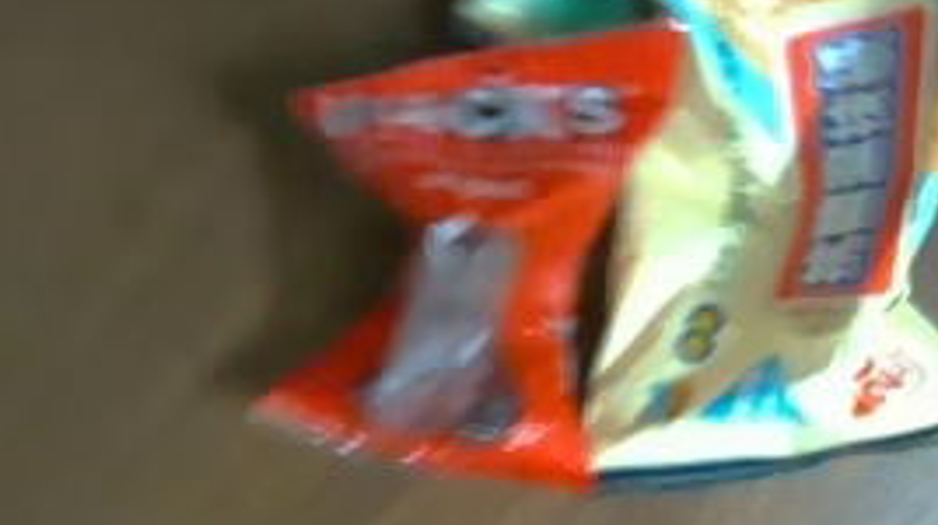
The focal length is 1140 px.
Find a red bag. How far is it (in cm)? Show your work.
Location: (495, 138)
Opposite edges: (433, 468), (493, 49)
Span in pixels = sqrt((493 - 433)**2 + (468 - 49)**2) = 423 px
Actual span ~ 13.1 cm
Depth = focal length * actual span / span in pixels = 1140 * 13.1 / 423 = 35.3 cm
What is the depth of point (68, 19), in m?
0.41
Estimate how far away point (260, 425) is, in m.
0.41
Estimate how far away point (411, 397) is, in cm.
35.7
